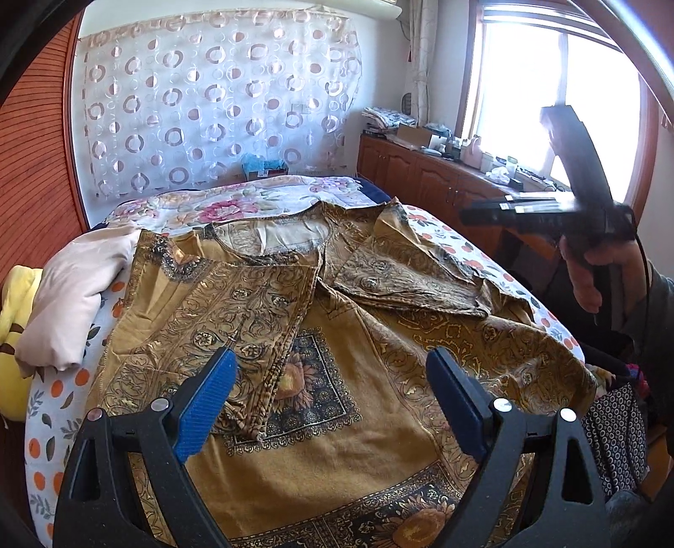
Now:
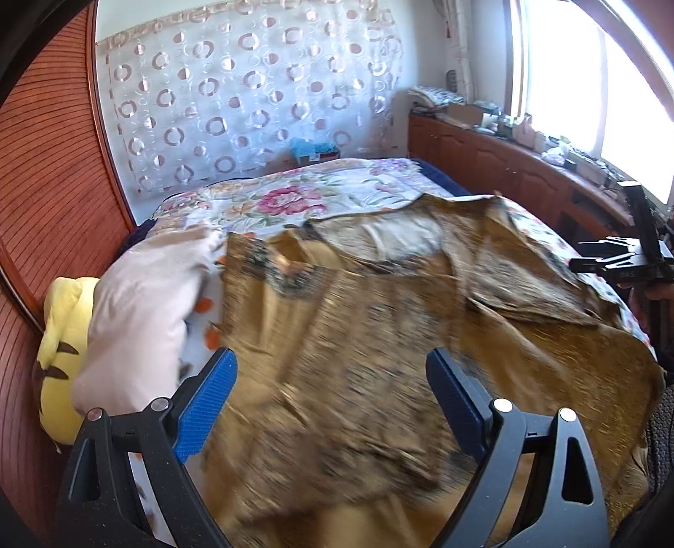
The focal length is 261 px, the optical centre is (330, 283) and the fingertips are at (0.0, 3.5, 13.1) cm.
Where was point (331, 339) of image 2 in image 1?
[195, 311]
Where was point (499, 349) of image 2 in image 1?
[346, 330]
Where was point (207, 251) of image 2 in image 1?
[128, 245]
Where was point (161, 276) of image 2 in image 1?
[90, 261]
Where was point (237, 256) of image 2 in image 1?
[144, 247]
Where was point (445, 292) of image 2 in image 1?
[300, 279]
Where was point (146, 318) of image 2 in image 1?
[72, 286]
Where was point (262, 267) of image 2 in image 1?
[160, 256]
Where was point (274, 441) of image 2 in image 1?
[130, 373]
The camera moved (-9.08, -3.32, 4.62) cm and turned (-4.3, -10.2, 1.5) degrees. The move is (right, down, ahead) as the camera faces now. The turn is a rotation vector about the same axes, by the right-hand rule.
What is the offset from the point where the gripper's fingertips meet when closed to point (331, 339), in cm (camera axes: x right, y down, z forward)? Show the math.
In image 1: (195, 311)
Lens distortion: too large to triangulate
Depth by eye ≈ 20.7 cm
Right of the camera ≈ 0.1 cm
Down from the camera ≈ 4.6 cm
From the fingertips = (right, down, depth) - fingertips = (0.1, 4.6, 20.7) - (0.0, 3.5, 13.1) = (0.1, 1.1, 7.6) cm
Is that point where the fingertips would close? no
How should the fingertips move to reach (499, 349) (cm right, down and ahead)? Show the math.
In image 1: (346, 330)
Lens distortion: too large to triangulate
Depth by eye ≈ 18.6 cm
Right of the camera ≈ 14.7 cm
Down from the camera ≈ 5.7 cm
From the fingertips = (right, down, depth) - fingertips = (14.7, 5.7, 18.6) - (0.0, 3.5, 13.1) = (14.7, 2.2, 5.5) cm
Is that point where the fingertips would close? no
